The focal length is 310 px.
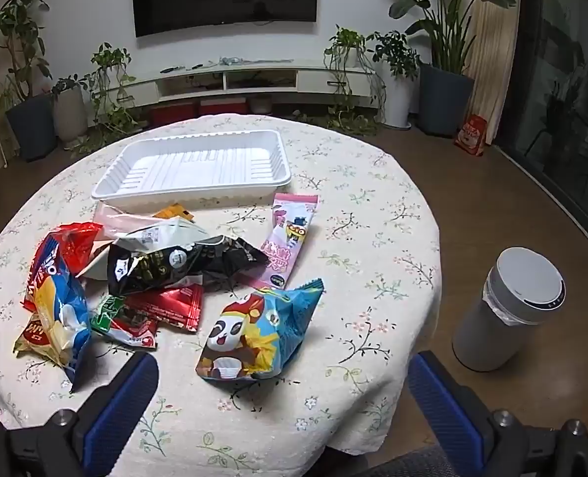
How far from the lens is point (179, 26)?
1720 mm

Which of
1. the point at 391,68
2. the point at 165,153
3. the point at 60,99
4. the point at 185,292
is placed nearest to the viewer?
the point at 185,292

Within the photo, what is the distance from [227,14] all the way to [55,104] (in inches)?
56.84

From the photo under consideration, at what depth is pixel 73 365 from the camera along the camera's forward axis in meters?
0.153

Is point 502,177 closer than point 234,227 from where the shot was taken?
No

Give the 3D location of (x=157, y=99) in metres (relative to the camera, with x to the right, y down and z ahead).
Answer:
(-0.968, -1.038, 1.890)

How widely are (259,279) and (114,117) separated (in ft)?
7.261

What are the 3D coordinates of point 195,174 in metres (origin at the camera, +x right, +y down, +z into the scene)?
(-0.151, -0.102, 0.448)

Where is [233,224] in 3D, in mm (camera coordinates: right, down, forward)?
(-71, -16, 353)

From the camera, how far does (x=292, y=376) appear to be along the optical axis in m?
0.202

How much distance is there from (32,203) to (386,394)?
24.24 inches

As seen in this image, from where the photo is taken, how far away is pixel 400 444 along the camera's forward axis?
22.72 inches

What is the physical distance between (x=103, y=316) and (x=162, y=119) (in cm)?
226.6

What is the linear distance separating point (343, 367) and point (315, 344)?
30mm

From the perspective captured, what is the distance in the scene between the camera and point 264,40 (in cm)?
194.4

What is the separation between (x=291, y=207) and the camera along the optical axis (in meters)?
0.324

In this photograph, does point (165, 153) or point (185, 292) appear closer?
point (185, 292)

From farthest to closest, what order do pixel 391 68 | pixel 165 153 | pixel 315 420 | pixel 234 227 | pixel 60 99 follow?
pixel 391 68 > pixel 60 99 > pixel 165 153 > pixel 234 227 > pixel 315 420

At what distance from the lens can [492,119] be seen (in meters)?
2.249

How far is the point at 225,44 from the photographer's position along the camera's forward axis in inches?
74.95

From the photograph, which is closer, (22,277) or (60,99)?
(22,277)

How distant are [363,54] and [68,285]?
2553 mm

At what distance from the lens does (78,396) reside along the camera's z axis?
0.167 m
